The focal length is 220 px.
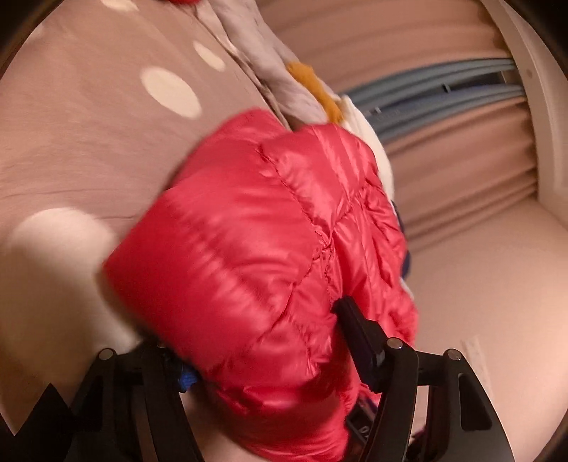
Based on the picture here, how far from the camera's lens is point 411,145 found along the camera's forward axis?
107.0 centimetres

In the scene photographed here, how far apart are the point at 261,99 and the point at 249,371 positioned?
43.0cm

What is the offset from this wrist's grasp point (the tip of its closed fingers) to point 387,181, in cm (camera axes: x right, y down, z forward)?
(38.9, -27.1, 60.2)

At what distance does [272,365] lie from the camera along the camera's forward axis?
3.00 inches

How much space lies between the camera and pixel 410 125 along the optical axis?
0.997m

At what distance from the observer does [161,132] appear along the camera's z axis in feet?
0.373

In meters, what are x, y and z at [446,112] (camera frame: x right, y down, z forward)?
(0.998, -0.807, 0.871)

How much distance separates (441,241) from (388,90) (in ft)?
3.708

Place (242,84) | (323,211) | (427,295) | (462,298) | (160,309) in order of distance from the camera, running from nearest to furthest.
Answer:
(160,309), (323,211), (242,84), (462,298), (427,295)

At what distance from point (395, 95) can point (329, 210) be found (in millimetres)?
1332

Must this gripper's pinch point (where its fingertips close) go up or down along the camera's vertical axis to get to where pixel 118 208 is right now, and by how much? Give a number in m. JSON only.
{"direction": "up", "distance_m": 0.051}

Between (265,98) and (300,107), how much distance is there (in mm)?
89

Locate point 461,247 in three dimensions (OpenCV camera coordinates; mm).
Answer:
(1262, 26, 1177)

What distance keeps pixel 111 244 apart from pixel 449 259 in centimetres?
165.6

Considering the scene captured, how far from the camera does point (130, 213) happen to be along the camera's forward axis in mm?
82

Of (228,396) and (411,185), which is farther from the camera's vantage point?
(411,185)

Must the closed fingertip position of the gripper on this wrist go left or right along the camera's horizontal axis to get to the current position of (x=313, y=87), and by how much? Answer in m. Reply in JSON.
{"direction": "right", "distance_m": 0.100}

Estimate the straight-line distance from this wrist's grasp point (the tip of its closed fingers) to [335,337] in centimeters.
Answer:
4.3

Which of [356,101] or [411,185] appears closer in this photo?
[356,101]

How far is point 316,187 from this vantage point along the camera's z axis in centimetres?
11.7

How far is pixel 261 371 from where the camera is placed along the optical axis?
76mm

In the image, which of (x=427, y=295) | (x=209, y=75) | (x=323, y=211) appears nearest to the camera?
(x=323, y=211)

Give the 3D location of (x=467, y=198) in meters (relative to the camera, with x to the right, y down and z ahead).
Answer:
(1.325, -0.330, 1.143)

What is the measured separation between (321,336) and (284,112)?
474 mm

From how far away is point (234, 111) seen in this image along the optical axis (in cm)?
22.8

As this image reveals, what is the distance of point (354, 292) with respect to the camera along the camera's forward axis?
123 mm

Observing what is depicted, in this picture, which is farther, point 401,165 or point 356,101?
point 401,165
